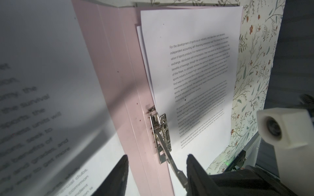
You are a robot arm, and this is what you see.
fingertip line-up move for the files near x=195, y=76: right by 0.064 m and up by 0.038 m
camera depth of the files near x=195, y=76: 0.176 m
